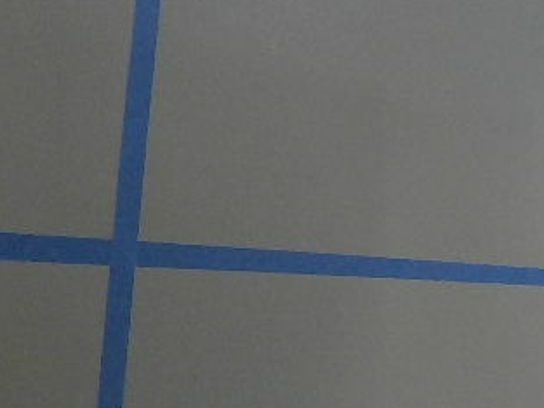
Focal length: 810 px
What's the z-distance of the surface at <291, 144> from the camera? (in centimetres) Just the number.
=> 36
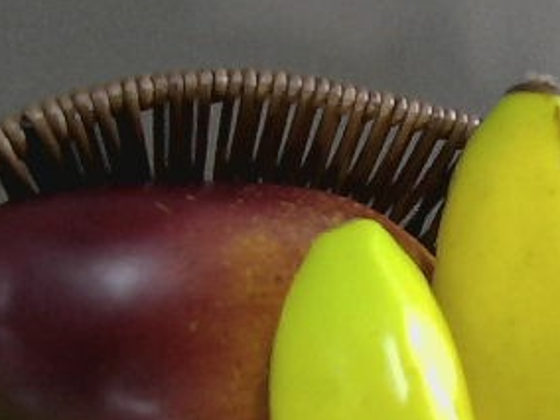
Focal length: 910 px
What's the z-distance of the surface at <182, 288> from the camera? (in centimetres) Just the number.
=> 17
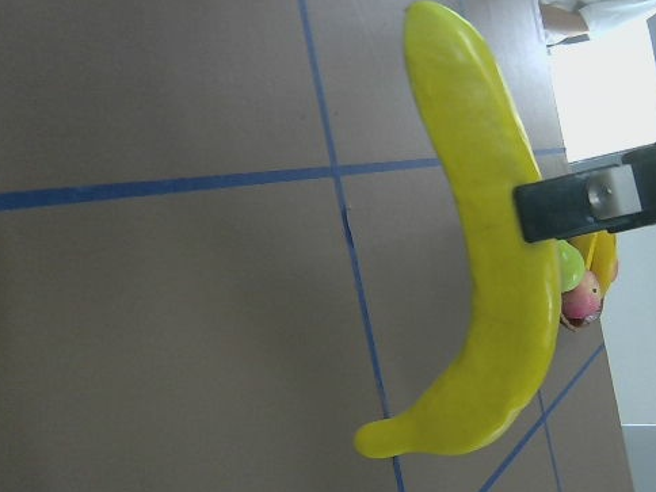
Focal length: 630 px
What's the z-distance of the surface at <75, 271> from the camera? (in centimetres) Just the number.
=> 38
